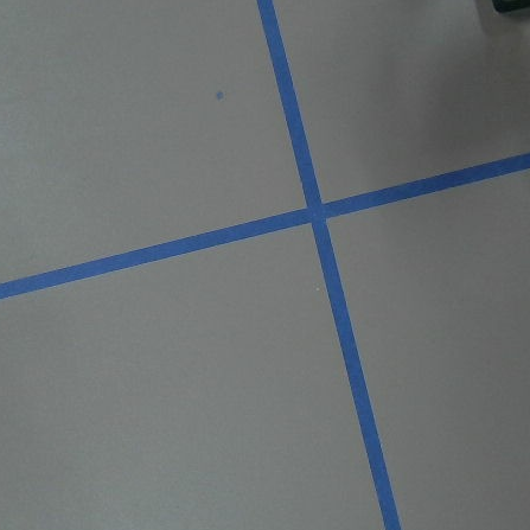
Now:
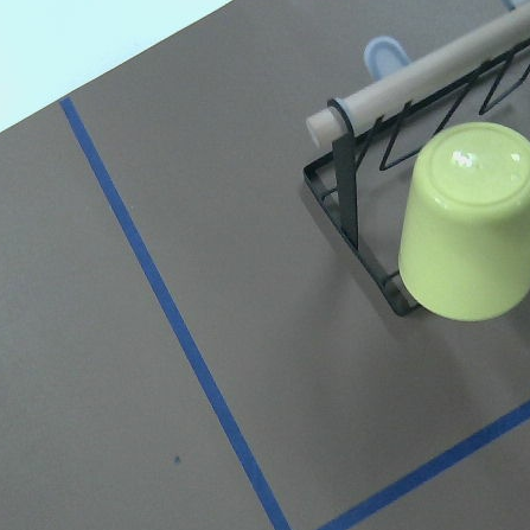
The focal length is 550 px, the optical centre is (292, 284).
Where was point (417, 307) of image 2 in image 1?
[518, 6]
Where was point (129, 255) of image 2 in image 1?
out of view
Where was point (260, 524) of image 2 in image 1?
[289, 180]
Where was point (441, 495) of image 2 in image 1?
[478, 200]
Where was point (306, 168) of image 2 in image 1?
out of view
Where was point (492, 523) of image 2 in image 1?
[518, 240]
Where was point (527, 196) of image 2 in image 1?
out of view
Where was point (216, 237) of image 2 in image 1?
out of view
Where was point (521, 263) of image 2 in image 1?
out of view
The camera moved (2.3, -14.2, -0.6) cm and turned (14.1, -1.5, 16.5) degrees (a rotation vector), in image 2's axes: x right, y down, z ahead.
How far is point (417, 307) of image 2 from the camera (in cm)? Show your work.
Same point in image 1: (518, 6)
Lens distortion: small
Without the rotation = (518, 6) rotated by (-14.1, 1.5, -16.5) degrees = (449, 109)
Shift in y = 109 − 307 = -198 px
Pixels from centre = 109 − 284 = -175 px
Depth = (focal length × move down − pixels from centre × move ahead) ÷ shift = (550 × (-14.2) − (-175) × (-0.6)) ÷ (-198) = (-7810 − 105) ÷ (-198) = -7915 ÷ (-198) = 40.0 cm
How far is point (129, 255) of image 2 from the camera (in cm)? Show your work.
Same point in image 1: out of view, so can't triangulate
Depth by eye ≈ 43.2 cm
